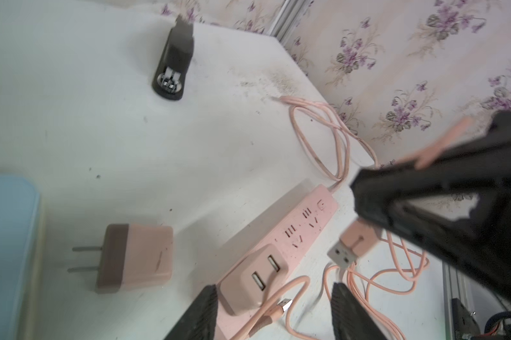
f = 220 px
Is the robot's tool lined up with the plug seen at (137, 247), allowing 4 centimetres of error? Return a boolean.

false

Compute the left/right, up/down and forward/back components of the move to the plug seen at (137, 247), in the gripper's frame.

10.1 centimetres left; 2.9 centimetres down; 5.5 centimetres forward

